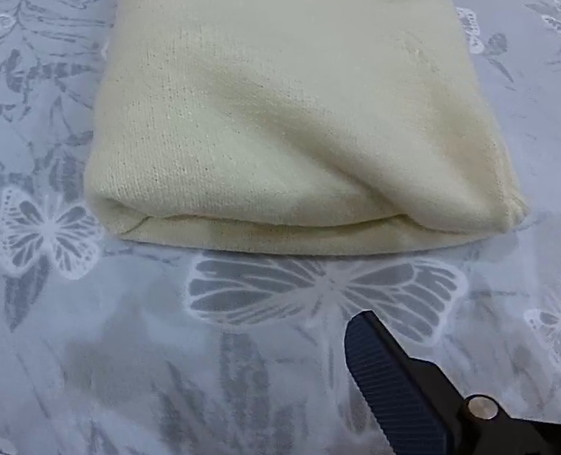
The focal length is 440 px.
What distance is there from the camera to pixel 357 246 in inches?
9.20

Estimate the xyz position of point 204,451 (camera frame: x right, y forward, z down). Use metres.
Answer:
(-0.030, 0.190, 0.107)

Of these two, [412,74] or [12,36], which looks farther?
[12,36]

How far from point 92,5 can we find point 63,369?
0.29m

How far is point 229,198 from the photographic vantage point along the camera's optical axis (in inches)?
7.55

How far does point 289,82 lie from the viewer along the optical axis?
19.6cm

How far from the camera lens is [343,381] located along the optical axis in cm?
21.3

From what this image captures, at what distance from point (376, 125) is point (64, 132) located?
187mm

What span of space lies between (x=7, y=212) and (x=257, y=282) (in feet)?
0.48

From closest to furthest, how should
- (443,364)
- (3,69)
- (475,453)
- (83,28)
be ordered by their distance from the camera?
(475,453) → (443,364) → (3,69) → (83,28)

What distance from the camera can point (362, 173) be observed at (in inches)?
7.95

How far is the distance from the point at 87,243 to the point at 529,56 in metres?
0.45

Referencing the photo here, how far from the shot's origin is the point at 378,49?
0.755ft

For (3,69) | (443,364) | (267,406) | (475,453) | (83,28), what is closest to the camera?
(475,453)

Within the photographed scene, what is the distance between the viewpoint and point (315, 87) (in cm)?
20.1

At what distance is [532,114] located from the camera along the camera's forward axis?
34.0 centimetres

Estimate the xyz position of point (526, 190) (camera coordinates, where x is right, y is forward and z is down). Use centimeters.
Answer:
(18.7, 29.4, -2.2)

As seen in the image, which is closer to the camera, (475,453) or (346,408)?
(475,453)

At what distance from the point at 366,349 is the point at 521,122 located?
1.011 feet

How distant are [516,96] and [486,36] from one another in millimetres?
85

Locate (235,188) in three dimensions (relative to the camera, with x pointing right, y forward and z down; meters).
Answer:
(-0.019, 0.190, -0.017)

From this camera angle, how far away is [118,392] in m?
0.19
